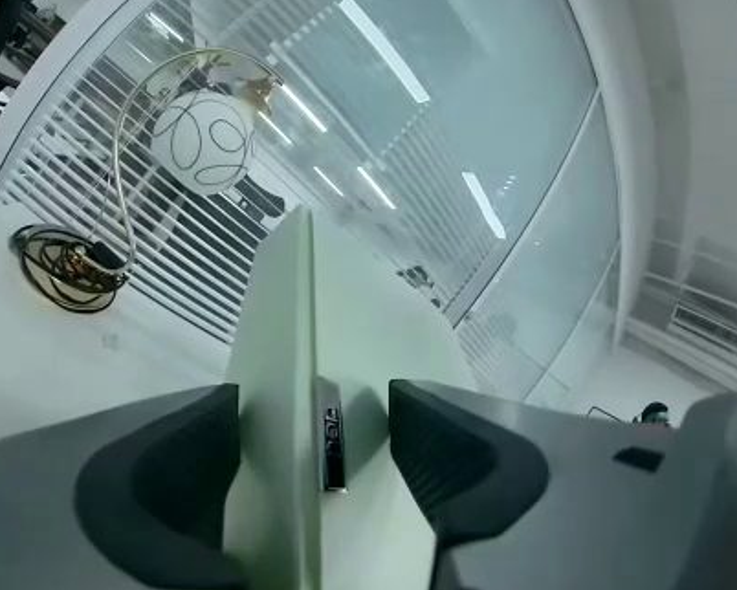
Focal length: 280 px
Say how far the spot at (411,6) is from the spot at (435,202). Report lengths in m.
0.445 metres
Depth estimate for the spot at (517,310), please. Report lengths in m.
1.011 metres
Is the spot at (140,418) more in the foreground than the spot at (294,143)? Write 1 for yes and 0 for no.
1
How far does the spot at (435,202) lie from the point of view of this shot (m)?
0.640 metres
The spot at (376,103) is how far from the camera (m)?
0.468 metres
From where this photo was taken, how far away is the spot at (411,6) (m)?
0.402 metres
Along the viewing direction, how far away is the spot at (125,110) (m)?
0.216 metres
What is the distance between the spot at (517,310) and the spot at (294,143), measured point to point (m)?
0.955 metres
